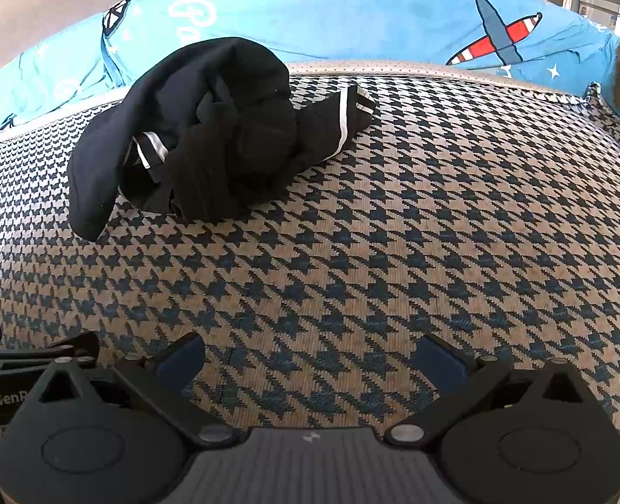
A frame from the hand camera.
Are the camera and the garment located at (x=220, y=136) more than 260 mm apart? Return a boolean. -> False
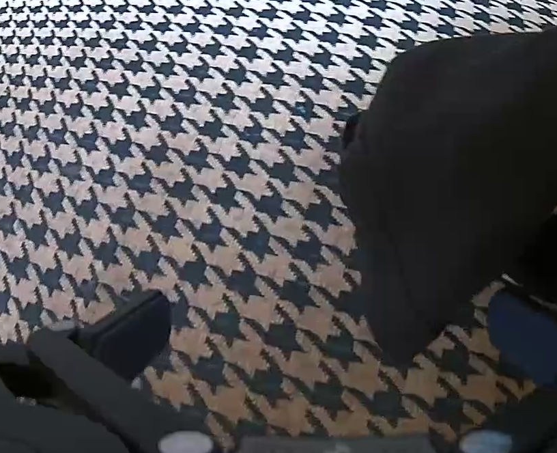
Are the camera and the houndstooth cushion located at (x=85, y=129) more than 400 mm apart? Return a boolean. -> False
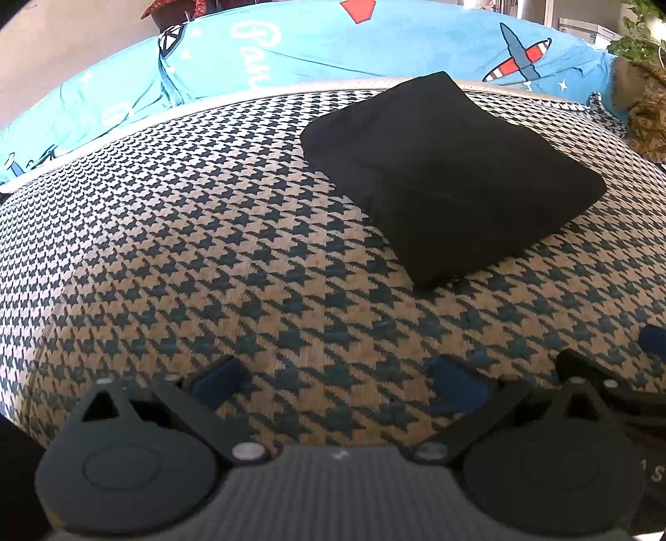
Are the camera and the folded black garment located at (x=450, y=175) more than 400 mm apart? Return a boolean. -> False
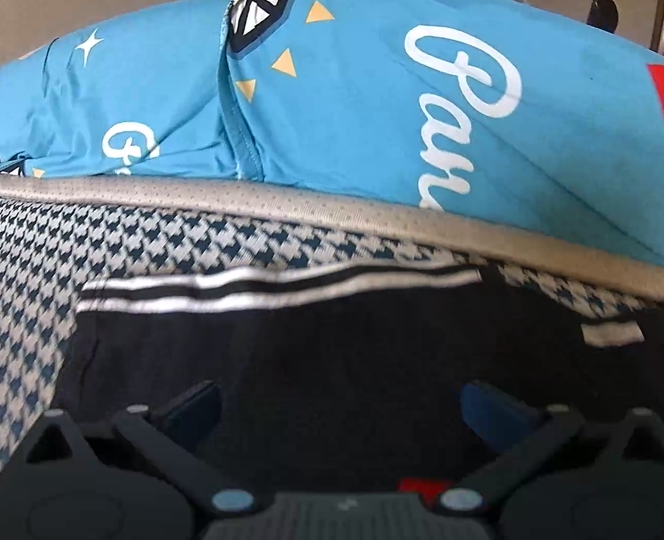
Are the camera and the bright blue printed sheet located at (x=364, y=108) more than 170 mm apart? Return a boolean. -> True
